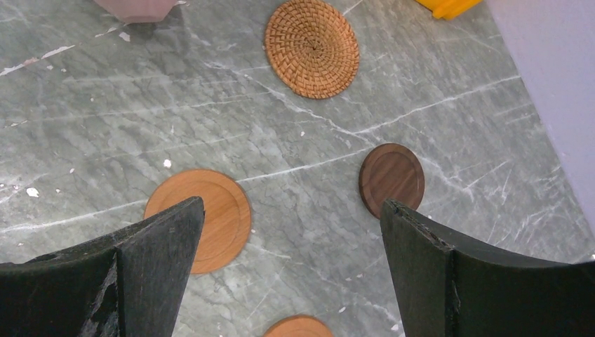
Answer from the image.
The way the woven-textured disc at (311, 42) must go, vertically in the frame, to land at the orange coaster at (207, 184) is down.
In this shot, the vertical image direction of the orange coaster at (207, 184) with respect to the pale pink cup is down.
In this photo, the way the woven-textured disc must go, left or right, to reach the orange coaster at (207, 184) is left.
Decreasing the gripper's distance from the pale pink cup requires a lateral move to the left.
